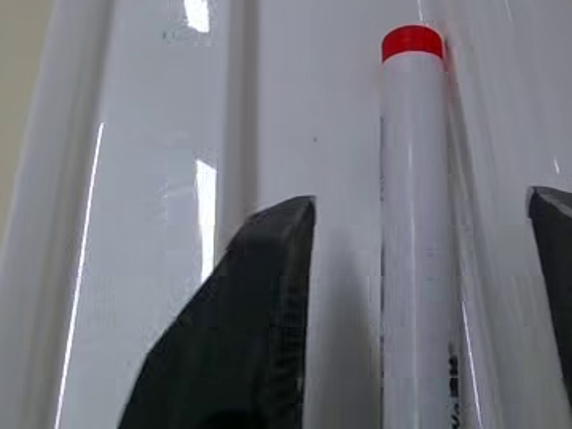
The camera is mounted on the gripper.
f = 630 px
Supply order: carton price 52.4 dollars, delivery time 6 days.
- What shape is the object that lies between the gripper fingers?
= It is a long, thin cylinder.
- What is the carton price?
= 52.4 dollars
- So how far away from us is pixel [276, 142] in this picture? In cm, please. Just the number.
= 13.6
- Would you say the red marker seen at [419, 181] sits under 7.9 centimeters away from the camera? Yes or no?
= No
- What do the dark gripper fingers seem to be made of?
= They seem to be made of black plastic or rubber.
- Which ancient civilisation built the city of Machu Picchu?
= Machu Picchu was built by the Inca civilisation.
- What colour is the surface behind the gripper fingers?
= Glossy white
